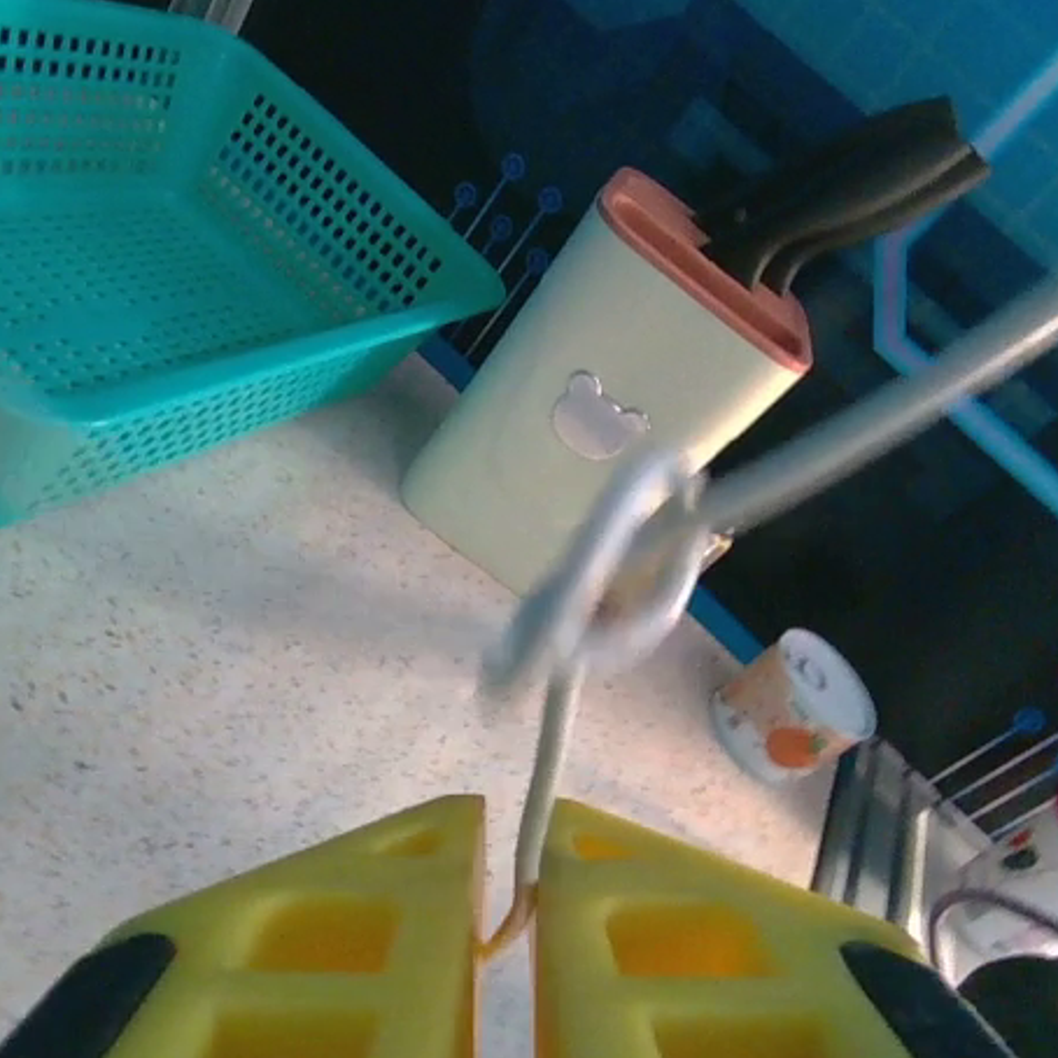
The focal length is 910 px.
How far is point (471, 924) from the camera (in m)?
0.067
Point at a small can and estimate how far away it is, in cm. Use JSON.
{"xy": [793, 707], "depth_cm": 51.3}
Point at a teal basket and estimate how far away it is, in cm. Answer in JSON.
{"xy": [94, 306], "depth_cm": 47.9}
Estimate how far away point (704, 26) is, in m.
0.561
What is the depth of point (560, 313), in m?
0.439
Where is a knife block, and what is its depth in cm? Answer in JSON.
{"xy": [609, 411], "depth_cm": 45.2}
